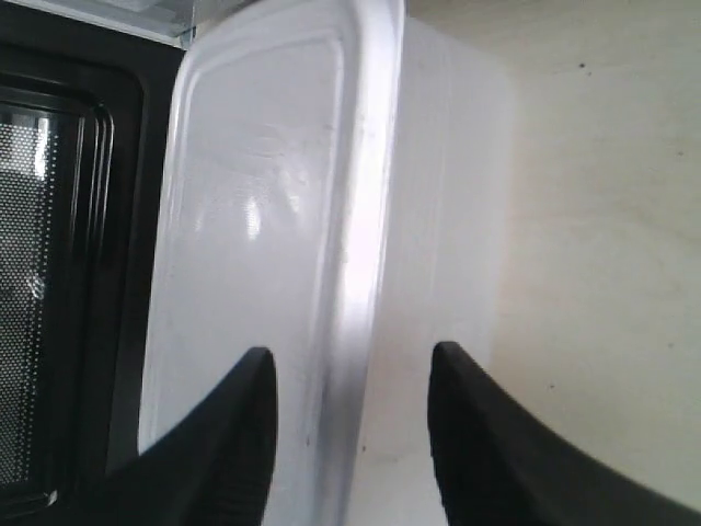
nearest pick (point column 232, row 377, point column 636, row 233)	point column 232, row 377
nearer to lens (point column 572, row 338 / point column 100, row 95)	point column 572, row 338
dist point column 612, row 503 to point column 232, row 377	65 mm
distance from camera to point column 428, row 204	195 mm
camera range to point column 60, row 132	312 mm
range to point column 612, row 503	60 mm
